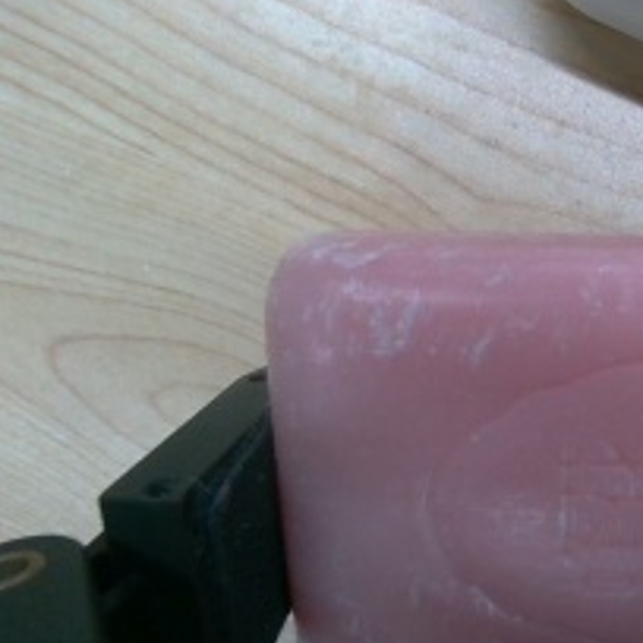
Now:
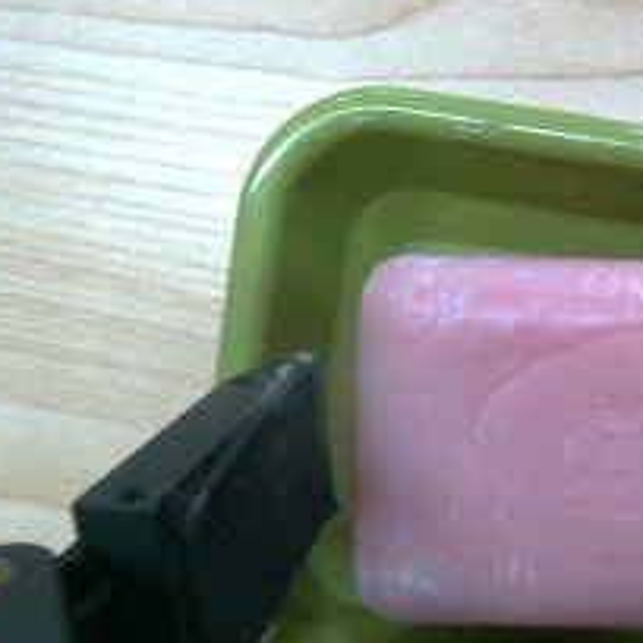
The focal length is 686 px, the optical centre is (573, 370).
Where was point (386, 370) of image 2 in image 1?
moved
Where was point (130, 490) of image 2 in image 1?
on the gripper
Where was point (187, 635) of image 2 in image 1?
on the gripper
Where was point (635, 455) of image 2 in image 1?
moved
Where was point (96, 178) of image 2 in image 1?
out of view
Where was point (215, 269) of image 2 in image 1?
out of view
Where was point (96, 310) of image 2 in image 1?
out of view
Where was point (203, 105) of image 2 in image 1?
out of view
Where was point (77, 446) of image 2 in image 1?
out of view
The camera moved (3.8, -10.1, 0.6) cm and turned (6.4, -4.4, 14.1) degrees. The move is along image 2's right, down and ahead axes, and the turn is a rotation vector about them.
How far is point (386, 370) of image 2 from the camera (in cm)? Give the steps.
Match in image 1: it moved, so can't triangulate
Depth by eye ≈ 7.6 cm
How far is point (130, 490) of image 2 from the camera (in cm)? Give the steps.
Match in image 1: it moves with the camera, so can't triangulate
Depth by eye ≈ 6.0 cm
